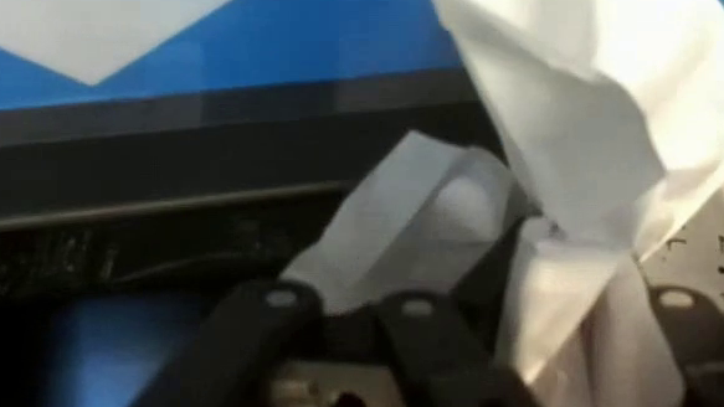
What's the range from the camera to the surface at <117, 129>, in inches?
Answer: About 7.2in from the camera.
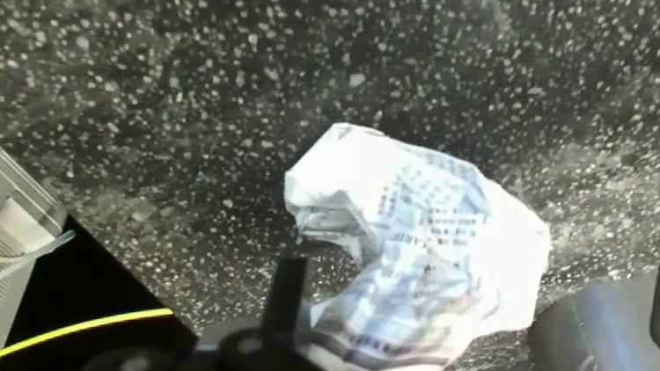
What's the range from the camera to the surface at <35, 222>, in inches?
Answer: About 28.1in from the camera.
